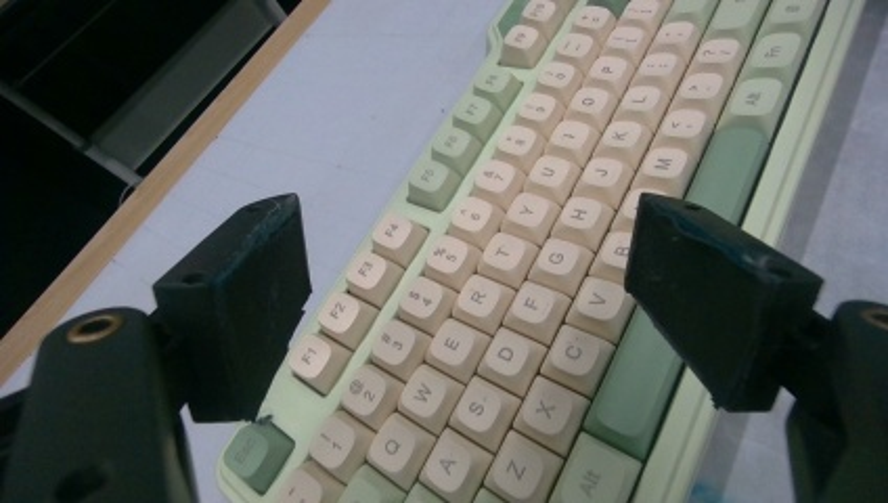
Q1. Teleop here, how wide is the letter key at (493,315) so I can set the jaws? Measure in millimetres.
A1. 17 millimetres.

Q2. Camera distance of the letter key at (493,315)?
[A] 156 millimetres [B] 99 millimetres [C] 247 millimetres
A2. A

